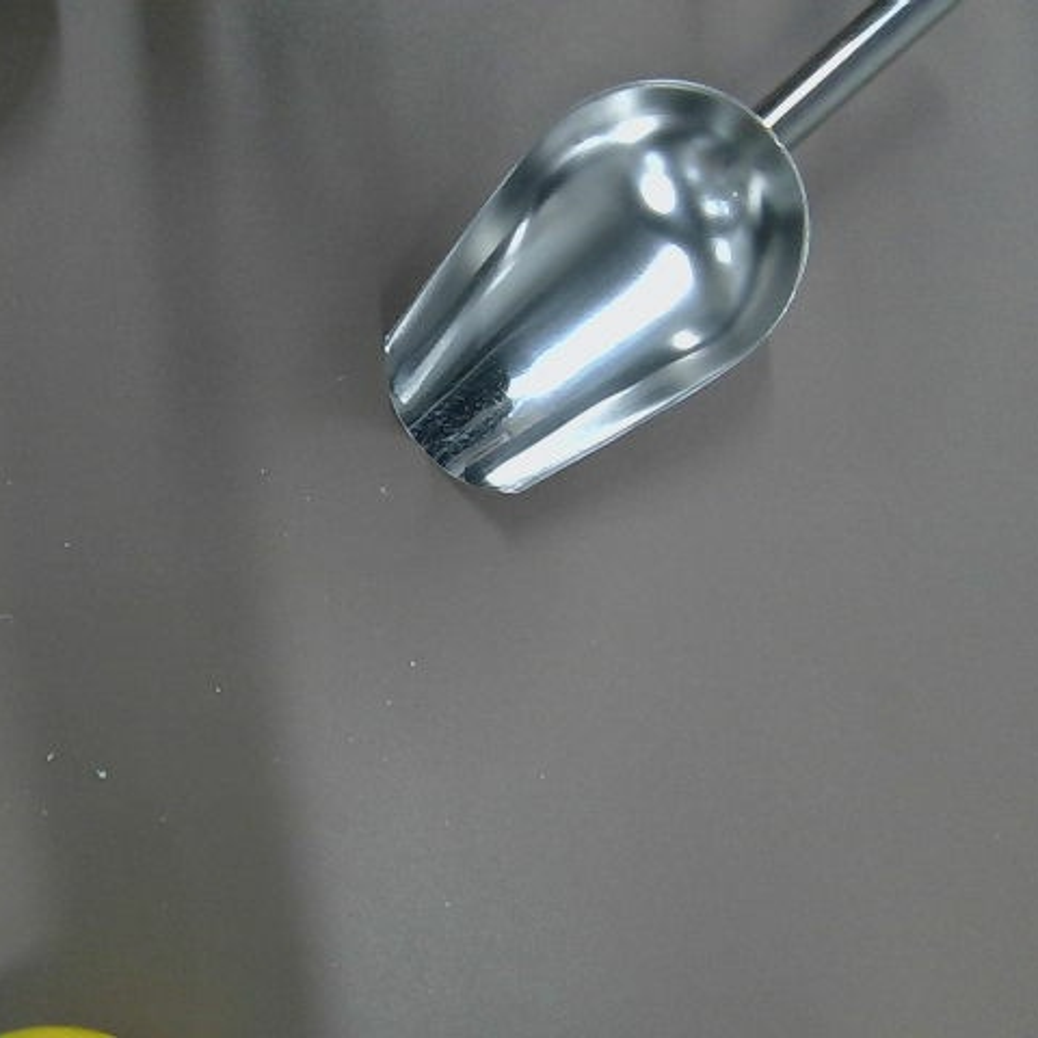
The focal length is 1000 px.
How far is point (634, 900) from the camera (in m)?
0.35
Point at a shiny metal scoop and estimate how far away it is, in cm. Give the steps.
Position in the image: (613, 284)
Opposite edges: (573, 110), (779, 317)
Size in pixels = sqrt((779 - 573)^2 + (317 - 110)^2) = 292 px
Real size: about 9.2 cm
Depth = focal length * real size / size in pixels = 1000 * 9.2 / 292 = 31.5 cm
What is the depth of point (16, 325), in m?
0.36
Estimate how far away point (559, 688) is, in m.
0.35
